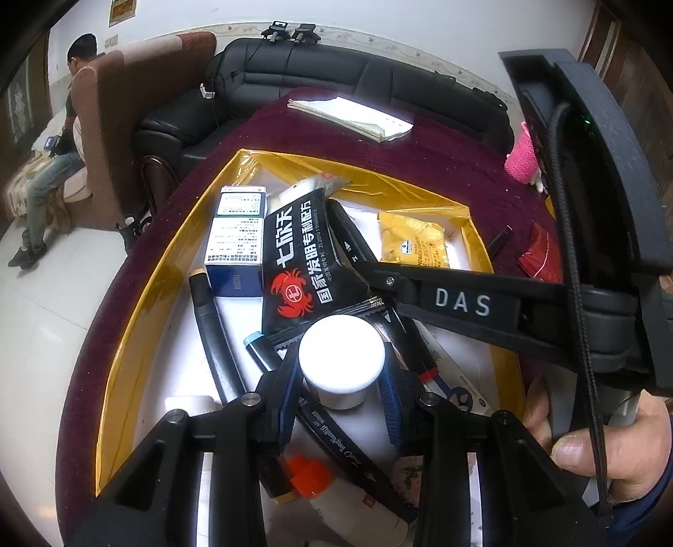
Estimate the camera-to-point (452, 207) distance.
22 centimeters
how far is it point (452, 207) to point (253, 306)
20 centimeters
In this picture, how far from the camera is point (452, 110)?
110 centimeters
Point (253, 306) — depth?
16 centimeters
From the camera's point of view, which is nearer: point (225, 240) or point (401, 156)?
point (225, 240)
